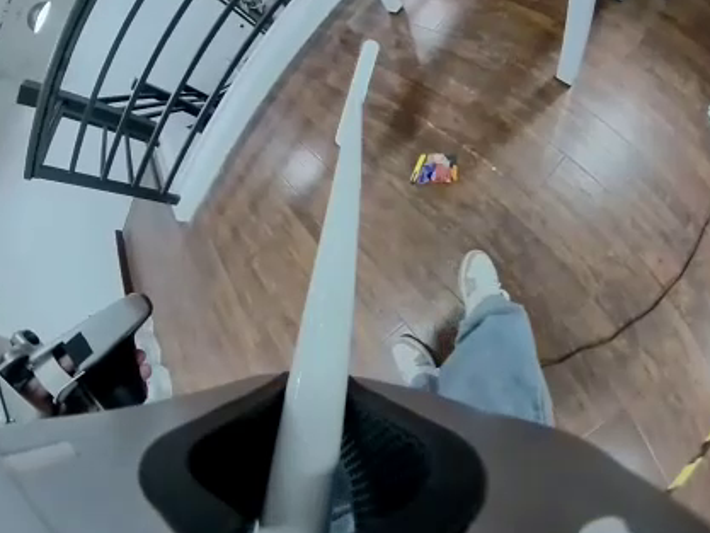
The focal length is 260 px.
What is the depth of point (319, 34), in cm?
107.3
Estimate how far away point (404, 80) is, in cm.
80.7
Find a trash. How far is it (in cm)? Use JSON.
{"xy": [435, 166], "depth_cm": 73.5}
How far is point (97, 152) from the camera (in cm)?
275.8
